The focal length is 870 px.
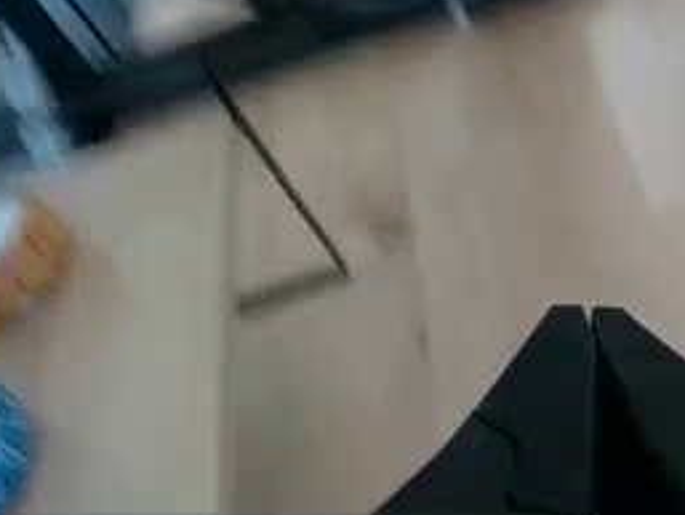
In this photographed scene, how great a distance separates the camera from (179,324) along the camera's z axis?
365mm

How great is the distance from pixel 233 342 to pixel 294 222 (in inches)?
9.55

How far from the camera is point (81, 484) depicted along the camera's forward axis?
33.5cm

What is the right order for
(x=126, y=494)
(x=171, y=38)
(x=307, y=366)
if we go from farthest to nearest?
(x=171, y=38)
(x=307, y=366)
(x=126, y=494)

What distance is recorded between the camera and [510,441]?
0.228ft

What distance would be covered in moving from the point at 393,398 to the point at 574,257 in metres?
0.128

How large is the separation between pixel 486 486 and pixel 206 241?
33.4 cm

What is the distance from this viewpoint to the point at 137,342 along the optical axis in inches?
14.49

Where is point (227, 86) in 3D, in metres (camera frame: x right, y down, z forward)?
(-0.088, -0.137, 0.715)

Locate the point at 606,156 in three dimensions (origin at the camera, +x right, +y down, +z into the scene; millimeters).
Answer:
(163, -63, 517)

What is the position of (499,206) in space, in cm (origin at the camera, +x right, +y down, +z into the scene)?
(9.8, -3.1, 52.9)

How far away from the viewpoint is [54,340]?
15.22 inches

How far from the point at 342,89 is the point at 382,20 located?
70mm

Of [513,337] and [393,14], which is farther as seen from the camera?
[393,14]

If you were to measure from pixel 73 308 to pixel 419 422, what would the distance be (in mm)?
180

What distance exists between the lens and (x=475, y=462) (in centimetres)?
6.7

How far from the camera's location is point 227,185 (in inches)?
16.10

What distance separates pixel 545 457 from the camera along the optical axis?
0.219 feet

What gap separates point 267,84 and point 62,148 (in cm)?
16.0

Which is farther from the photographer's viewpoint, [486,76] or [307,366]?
[486,76]

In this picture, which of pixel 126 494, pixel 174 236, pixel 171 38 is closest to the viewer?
pixel 126 494

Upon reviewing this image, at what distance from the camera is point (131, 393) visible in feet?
1.156
